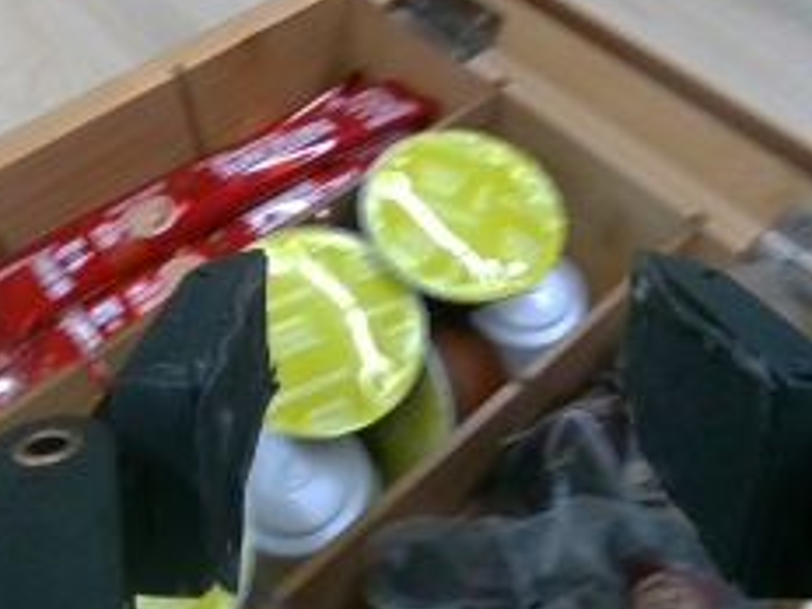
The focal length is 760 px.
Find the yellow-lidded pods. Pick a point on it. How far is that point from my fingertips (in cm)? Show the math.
Where the fingertips would meet: at (440, 299), depth ≈ 11.2 cm
Yellow-lidded pods: at (463, 211), depth ≈ 19.8 cm
Forward = object depth − fingertip depth = 19.8 − 11.2 = 8.6 cm
Right of the fingertips ≈ 1.3 cm
Down from the fingertips ≈ -1.8 cm
Distance = √(forward² + right² + down²) = √(8.6² + 1.3² + (-1.8)²) = 8.9 cm
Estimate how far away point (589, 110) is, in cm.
22.0
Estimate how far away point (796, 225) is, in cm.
19.1
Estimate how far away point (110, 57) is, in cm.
34.8
